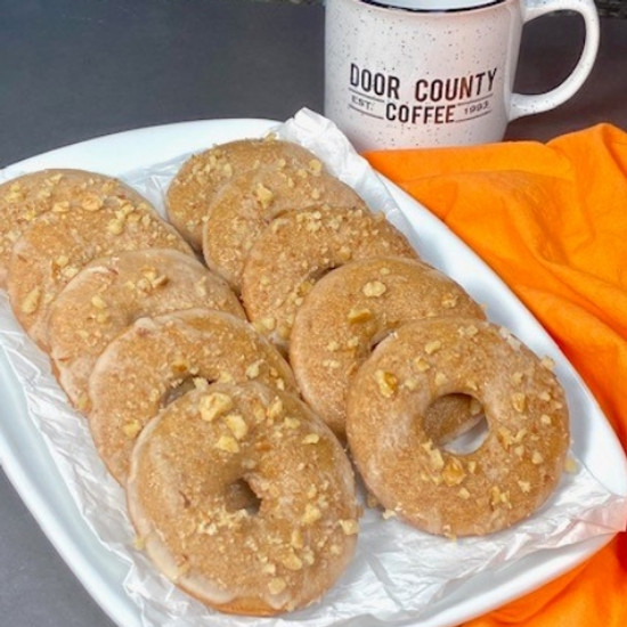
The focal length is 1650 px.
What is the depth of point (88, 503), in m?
0.586
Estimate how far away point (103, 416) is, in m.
0.591
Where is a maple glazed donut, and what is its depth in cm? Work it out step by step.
Position in the image: (275, 515)
Edge pixels: (163, 410), (327, 588)
Size in the image = √((327 − 163)² + (588 − 410)²) = 242 px
True size ≈ 8.3 cm
Distance = focal length × true size / size in the image = 1650 × 8.3 / 242 = 56.6 cm
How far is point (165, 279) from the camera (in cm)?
63.4
